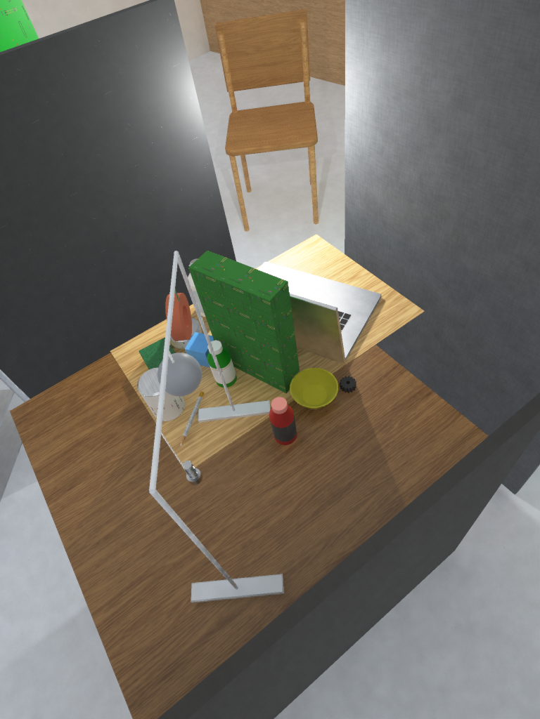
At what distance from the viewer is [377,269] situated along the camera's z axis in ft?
4.62

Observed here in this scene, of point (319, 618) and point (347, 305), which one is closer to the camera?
point (319, 618)

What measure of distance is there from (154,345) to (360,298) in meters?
0.53

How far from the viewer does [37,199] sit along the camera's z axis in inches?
42.88

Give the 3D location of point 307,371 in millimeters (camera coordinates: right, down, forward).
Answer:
(84, 26, 1012)

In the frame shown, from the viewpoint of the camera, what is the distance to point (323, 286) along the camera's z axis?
119.7 cm

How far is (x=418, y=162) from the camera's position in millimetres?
1049

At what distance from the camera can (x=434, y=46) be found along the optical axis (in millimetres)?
866

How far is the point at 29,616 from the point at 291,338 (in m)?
1.27

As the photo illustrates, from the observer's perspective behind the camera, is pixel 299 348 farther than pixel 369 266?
No

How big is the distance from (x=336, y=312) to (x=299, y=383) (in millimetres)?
217

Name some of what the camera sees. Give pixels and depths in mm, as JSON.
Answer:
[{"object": "pencil", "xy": [192, 416], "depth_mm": 1003}, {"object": "gear", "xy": [347, 384], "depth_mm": 996}]

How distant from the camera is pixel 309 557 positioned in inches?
31.58

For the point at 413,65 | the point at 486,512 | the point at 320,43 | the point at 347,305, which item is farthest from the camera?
the point at 320,43

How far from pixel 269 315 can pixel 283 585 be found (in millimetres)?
467

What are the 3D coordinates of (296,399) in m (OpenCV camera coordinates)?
(0.057, 0.086, 0.981)

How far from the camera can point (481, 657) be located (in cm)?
121.3

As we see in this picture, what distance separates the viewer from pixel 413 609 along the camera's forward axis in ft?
4.27
